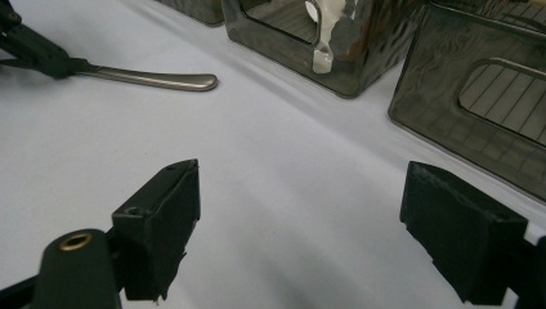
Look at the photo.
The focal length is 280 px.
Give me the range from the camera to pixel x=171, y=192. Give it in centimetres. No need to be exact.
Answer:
~7 cm
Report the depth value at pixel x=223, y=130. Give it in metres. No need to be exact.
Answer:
~0.19 m
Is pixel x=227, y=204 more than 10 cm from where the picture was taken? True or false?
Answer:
True
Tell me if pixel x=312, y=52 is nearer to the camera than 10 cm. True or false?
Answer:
False
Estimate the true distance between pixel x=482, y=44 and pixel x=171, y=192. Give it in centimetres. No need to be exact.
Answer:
~15 cm
